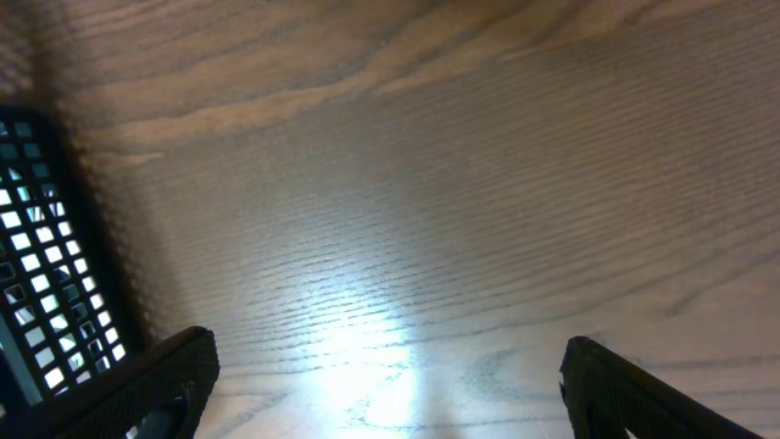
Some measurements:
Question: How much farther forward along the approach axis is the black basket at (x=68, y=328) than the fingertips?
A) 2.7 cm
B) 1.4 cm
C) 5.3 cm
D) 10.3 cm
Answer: D

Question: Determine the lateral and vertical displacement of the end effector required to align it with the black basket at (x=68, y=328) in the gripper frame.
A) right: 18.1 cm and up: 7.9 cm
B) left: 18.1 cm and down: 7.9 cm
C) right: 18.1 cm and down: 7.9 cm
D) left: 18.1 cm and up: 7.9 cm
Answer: B

